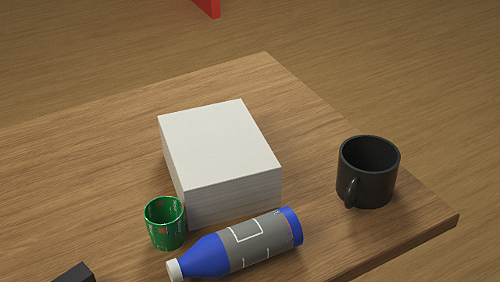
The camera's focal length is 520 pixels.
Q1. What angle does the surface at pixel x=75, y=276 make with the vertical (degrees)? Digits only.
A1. 90

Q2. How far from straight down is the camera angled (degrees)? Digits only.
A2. 51

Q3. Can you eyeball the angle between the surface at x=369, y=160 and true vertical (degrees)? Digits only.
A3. 0

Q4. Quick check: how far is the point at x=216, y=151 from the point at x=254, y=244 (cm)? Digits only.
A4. 16.1

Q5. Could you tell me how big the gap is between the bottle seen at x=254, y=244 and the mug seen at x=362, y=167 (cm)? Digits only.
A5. 8.2

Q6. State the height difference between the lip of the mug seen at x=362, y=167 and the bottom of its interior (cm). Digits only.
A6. 6.9

